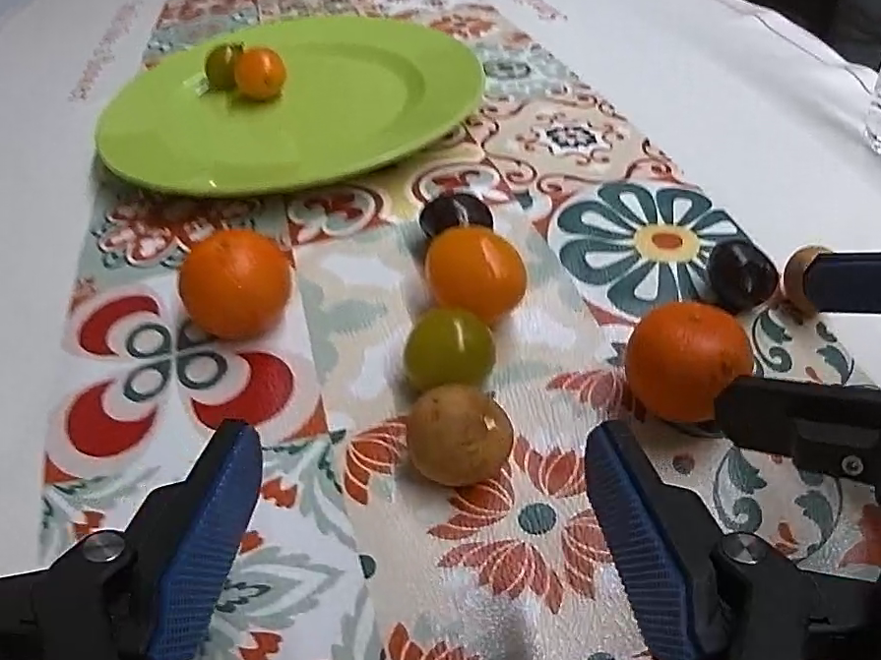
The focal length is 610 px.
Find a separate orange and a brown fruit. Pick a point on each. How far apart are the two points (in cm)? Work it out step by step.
Separate orange: at (234, 282), depth ~ 18.7 cm
Brown fruit: at (459, 433), depth ~ 14.9 cm
Difference across the image ~ 7.8 cm
Depth difference = 18.7 - 14.9 = 3.8 cm
Total distance = sqrt(difference across the image**2 + depth difference**2) = sqrt(7.8**2 + 3.8**2) = 8.7 cm
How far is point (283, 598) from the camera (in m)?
0.14
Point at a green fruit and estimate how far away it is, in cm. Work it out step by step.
Position in the image: (448, 344)
Edge pixels: (403, 353), (493, 342)
Size in pixels = sqrt((493 - 403)**2 + (353 - 342)**2) = 91 px
True size ~ 2.7 cm
Distance = focal length * true size / size in pixels = 610 * 2.7 / 91 = 18.1 cm
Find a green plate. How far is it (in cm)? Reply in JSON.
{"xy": [371, 91], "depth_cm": 33.0}
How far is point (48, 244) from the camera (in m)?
0.25
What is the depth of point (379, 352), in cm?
19.9
